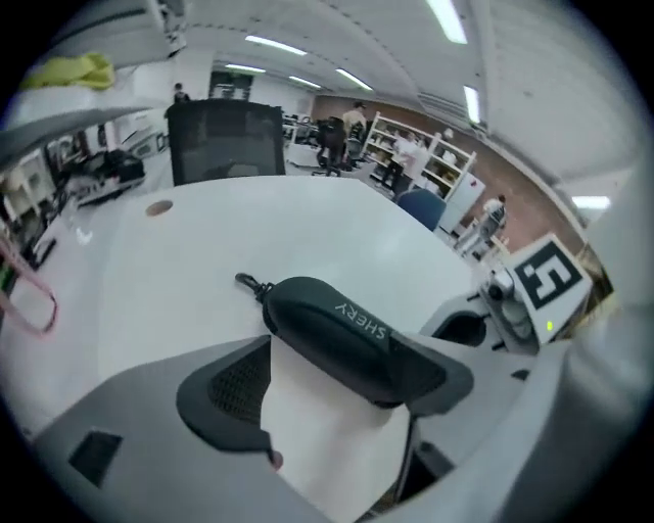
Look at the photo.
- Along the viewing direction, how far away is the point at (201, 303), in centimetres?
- Roughly 13.6 cm.
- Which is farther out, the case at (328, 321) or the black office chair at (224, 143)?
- The black office chair.
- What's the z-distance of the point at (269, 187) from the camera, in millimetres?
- Roughly 357 mm.
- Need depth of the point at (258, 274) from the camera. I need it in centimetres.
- Roughly 18.8 cm.
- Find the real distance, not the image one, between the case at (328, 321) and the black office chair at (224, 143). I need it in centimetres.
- Roughly 74.0 cm.
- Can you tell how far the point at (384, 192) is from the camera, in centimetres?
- Roughly 363.2 cm.
